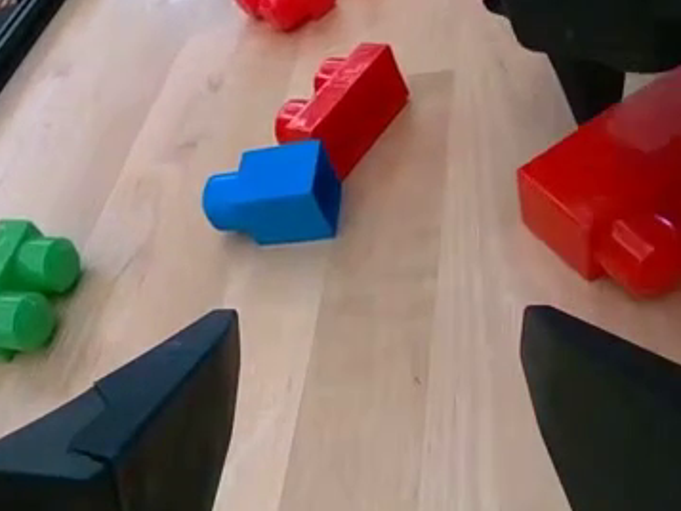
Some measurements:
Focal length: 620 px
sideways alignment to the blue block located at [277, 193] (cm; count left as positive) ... 3
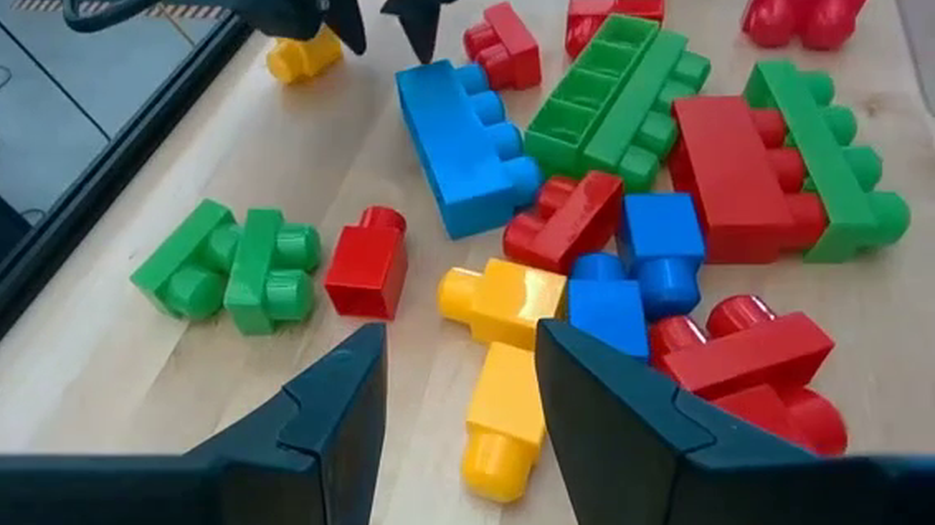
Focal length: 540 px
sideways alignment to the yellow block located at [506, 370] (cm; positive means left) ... -3
